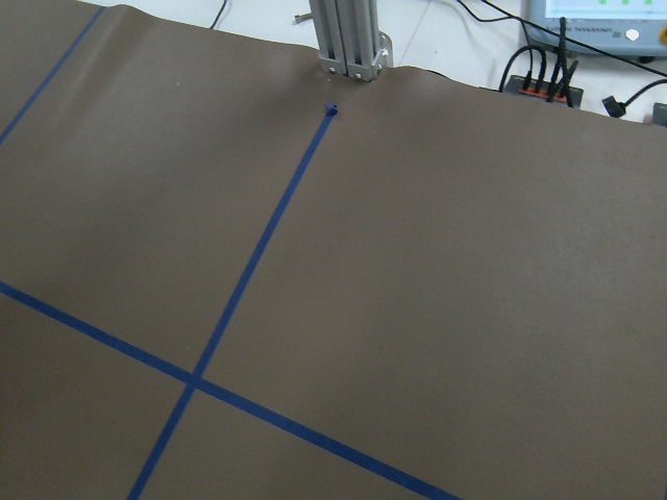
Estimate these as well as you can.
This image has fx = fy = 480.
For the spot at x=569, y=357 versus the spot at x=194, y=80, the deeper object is the spot at x=194, y=80.
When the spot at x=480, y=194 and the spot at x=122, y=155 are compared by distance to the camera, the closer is the spot at x=480, y=194.
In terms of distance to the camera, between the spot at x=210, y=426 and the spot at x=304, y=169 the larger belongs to the spot at x=304, y=169.
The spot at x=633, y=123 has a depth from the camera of 48.5 cm.
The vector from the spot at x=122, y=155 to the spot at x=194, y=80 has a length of 12.9 cm.
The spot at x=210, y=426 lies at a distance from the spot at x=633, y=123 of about 50.4 cm.
